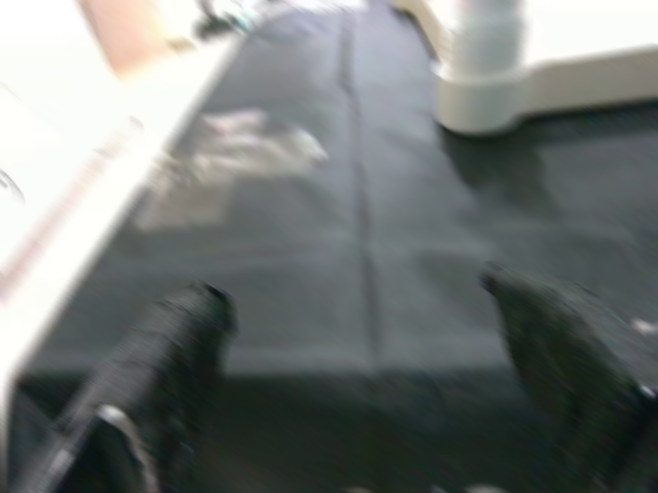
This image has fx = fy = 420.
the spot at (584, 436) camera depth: 0.07 m
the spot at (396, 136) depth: 0.29 m
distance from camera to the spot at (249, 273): 0.21 m
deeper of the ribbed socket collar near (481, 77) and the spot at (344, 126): the spot at (344, 126)
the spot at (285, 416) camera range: 0.17 m
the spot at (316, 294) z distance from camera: 0.20 m
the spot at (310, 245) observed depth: 0.22 m
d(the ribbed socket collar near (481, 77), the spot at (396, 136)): 0.07 m
